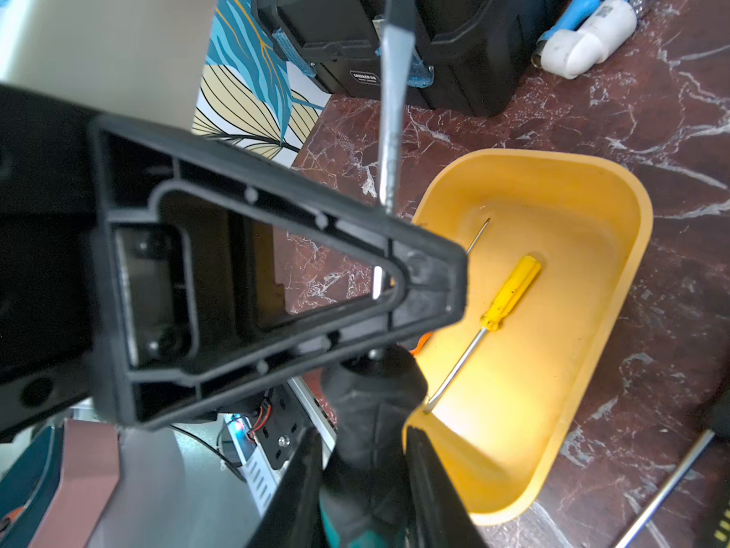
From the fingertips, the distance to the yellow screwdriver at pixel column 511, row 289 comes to twenty centimetres.
